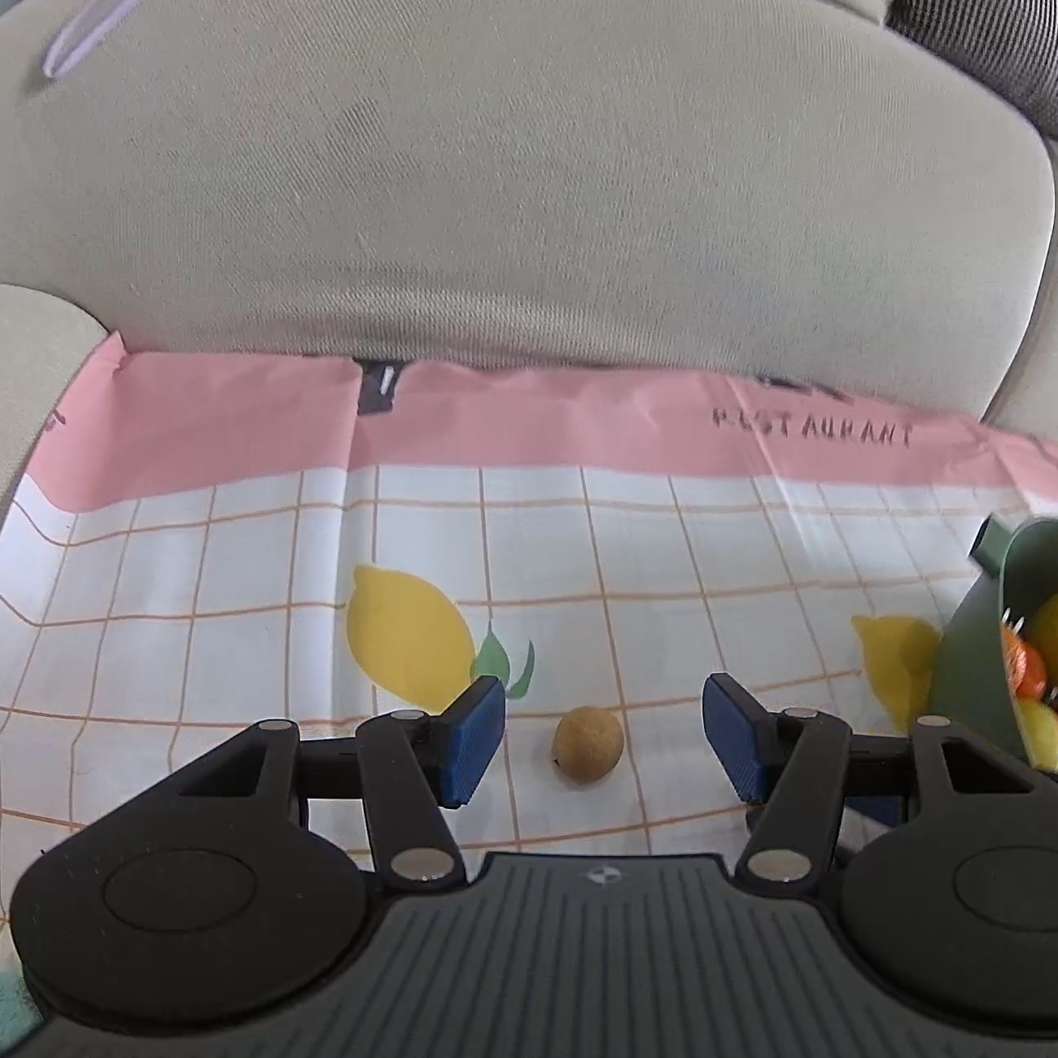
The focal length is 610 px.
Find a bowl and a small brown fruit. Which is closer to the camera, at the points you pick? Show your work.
Bowl: at (1027, 563), depth: about 27.8 cm
Small brown fruit: at (588, 736), depth: about 20.8 cm
Compare the depths: 20.8 < 27.8
Closer: small brown fruit
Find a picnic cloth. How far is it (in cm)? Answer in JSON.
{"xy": [231, 541], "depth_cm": 23.5}
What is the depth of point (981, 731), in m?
0.202
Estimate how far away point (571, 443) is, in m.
0.302
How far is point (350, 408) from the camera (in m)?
0.287
